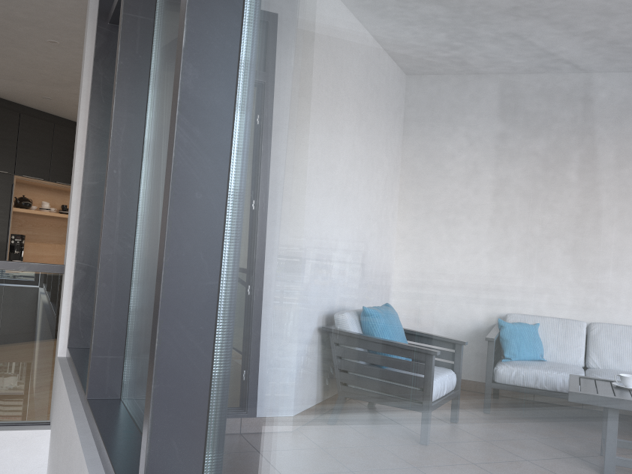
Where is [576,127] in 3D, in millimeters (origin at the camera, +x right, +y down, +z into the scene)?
(205, -87, 525)

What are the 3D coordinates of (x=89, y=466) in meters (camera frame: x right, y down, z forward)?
(-0.65, 0.66, 1.91)

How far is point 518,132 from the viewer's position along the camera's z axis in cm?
59

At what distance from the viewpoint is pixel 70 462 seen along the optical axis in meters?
2.37

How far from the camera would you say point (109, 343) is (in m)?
2.51

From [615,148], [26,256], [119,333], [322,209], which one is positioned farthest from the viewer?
[26,256]

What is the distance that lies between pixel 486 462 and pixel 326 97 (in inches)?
23.1

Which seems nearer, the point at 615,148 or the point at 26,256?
the point at 615,148

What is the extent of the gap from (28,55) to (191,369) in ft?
16.0

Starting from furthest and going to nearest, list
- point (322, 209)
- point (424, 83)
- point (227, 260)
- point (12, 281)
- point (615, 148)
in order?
point (12, 281) > point (227, 260) > point (322, 209) > point (424, 83) > point (615, 148)

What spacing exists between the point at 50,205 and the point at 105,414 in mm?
7090

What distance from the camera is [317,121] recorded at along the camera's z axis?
3.32 ft

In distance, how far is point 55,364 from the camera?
3.71 m

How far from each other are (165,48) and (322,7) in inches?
55.7

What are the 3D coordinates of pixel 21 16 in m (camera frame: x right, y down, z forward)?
(-1.97, -1.47, 4.48)

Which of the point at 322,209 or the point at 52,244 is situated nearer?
the point at 322,209

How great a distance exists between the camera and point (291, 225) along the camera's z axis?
1069 mm

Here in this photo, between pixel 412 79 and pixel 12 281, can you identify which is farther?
pixel 12 281

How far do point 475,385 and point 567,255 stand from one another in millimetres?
159

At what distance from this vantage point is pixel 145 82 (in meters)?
2.56

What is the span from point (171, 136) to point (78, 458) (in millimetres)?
1279

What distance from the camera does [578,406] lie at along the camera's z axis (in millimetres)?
495

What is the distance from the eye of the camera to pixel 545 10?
1.87ft
